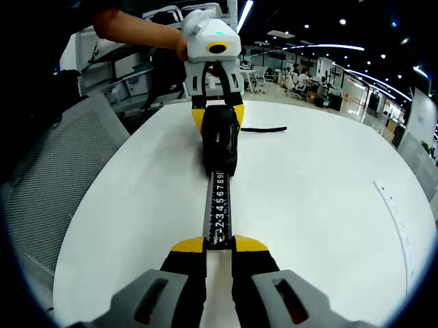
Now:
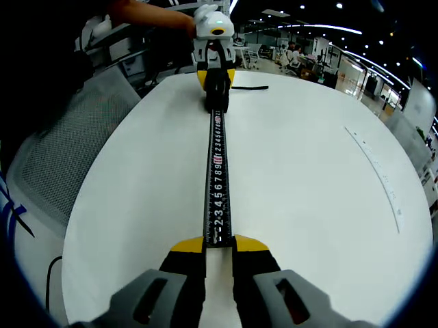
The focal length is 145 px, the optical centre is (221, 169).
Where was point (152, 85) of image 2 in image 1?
[156, 107]
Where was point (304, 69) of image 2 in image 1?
[310, 92]
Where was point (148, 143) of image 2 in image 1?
[125, 221]
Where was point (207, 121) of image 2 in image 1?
[204, 195]
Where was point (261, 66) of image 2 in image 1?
[266, 90]
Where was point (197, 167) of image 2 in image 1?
hidden
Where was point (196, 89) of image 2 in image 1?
[194, 129]
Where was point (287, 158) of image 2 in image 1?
[311, 260]
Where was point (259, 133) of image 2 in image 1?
[276, 219]
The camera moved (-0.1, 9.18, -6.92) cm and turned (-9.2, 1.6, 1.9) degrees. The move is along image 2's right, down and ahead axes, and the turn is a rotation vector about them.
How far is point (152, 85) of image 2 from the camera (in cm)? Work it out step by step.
In image 1: (156, 107)
Lens distortion: too large to triangulate
Depth by eye ≈ 124.6 cm
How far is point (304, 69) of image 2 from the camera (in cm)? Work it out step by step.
In image 1: (310, 92)
Lens distortion: too large to triangulate
Depth by eye ≈ 301.3 cm
